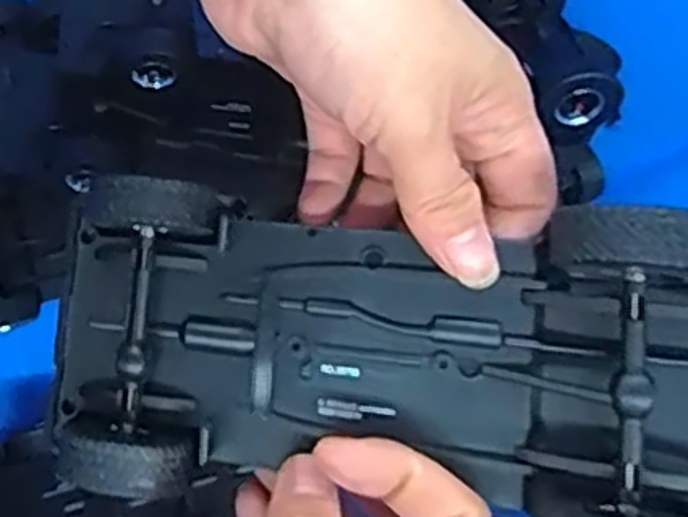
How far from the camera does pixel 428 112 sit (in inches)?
9.17

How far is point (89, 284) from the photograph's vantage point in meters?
0.28

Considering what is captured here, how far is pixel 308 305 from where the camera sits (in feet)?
0.90

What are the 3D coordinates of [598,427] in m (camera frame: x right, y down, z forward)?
(0.060, 0.041, 0.267)

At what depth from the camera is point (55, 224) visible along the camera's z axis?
0.52m

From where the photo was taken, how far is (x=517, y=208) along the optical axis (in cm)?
27.0

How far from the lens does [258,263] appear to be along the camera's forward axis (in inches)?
10.79

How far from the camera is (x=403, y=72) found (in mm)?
226

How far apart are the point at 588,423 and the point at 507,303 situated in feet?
0.11

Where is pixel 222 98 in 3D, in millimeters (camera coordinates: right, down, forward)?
(-62, -80, 466)

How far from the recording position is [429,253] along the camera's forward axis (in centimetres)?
26.3

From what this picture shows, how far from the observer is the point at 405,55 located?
8.84 inches

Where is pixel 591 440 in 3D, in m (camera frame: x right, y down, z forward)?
(0.058, 0.044, 0.267)
